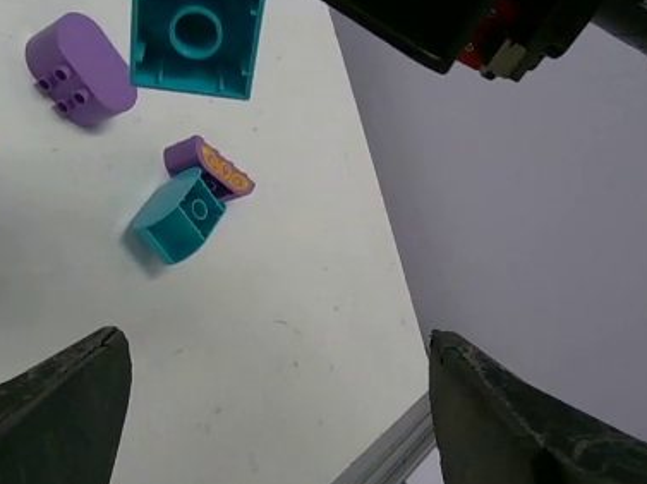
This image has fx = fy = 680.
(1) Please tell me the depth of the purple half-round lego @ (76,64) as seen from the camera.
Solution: Approximately 38.3 centimeters.
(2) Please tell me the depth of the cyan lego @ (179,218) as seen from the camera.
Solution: Approximately 41.5 centimeters.
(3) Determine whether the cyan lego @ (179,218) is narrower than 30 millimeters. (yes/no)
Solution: no
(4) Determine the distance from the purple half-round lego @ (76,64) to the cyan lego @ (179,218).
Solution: roughly 10.6 centimeters
